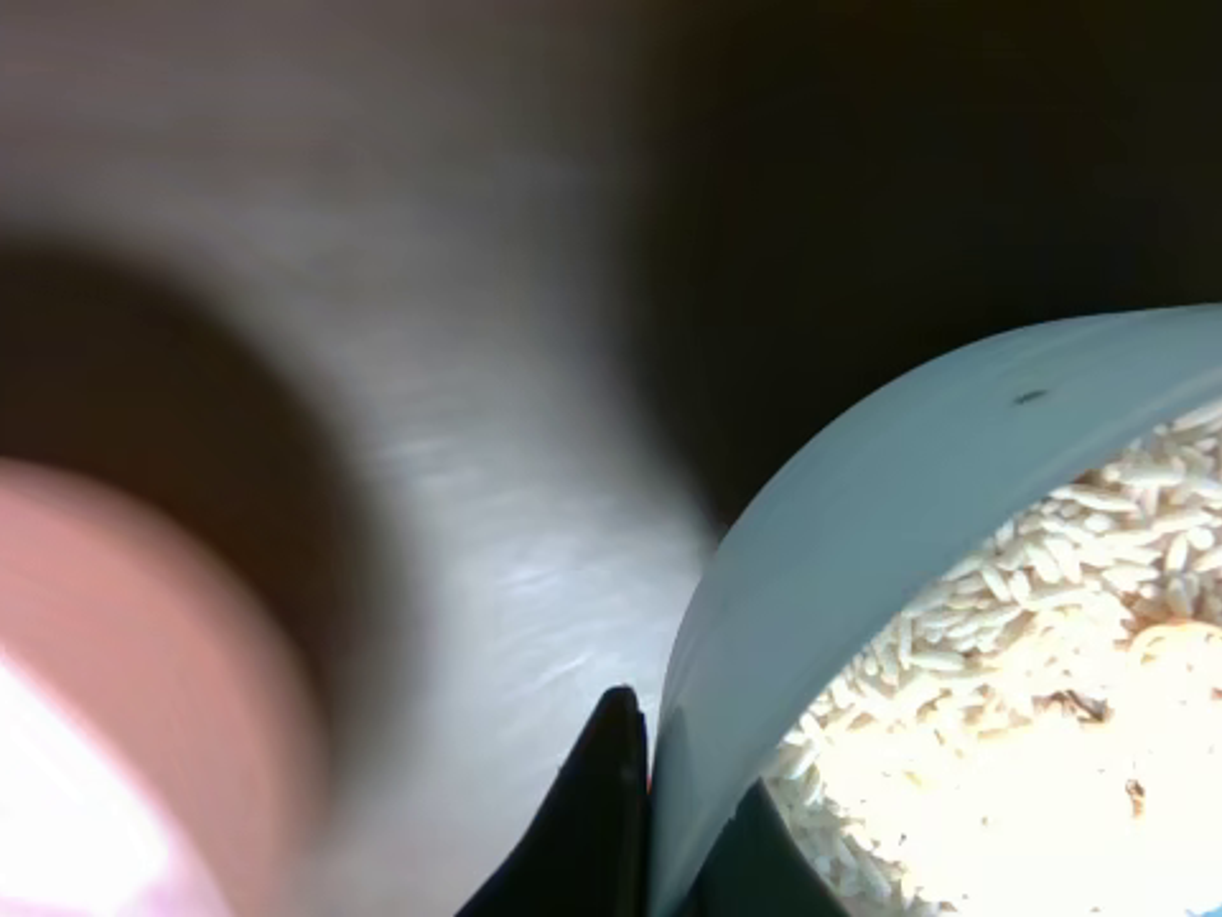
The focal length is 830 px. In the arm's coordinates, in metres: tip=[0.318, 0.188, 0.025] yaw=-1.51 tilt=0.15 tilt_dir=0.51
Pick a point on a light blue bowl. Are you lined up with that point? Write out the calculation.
Light blue bowl: pixel (1022, 408)
Spot straight below the gripper: (663, 620)
Offset right in the picture ≈ 0.034 m
Offset up in the picture ≈ 0.043 m
Picture right, in the arm's axes = (cos(yaw), sin(yaw)) = (cos(-1.51), sin(-1.51)) = (0.061, -0.998)
Picture up, in the arm's axes = (-sin(yaw), cos(yaw)) = (0.998, 0.061)
Move = offset right · picture right + offset up · picture up = 0.034 · (0.061, -0.998) + 0.043 · (0.998, 0.061) = (0.045, -0.031) m
Goal = tip + move = (0.318, 0.188) + (0.045, -0.031) = (0.363, 0.157) m
Length of the move = √(0.045² + (-0.031)²) = 0.055 m
Lined up (within 0.02 m)? 0.055 ≥ 0.02, so no
